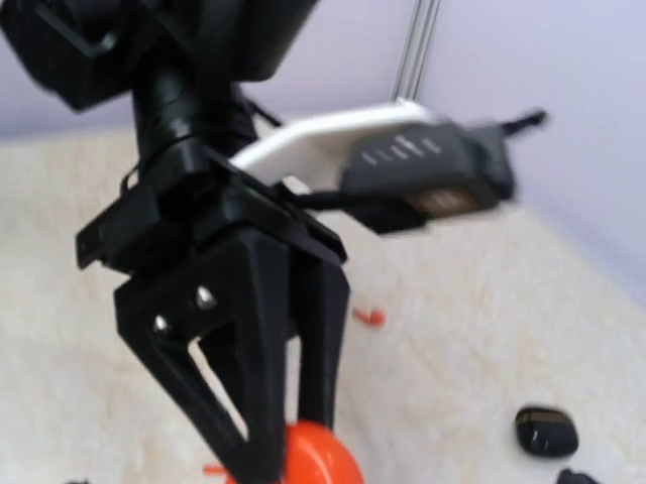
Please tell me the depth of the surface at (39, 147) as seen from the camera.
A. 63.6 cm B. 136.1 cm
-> A
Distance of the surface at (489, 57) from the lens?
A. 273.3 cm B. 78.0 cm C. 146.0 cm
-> B
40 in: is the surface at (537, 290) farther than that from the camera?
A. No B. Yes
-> A
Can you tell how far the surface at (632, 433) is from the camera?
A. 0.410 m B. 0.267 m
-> A
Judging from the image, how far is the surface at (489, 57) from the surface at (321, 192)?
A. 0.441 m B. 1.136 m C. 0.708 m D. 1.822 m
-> C
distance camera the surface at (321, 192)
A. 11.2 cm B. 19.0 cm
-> B
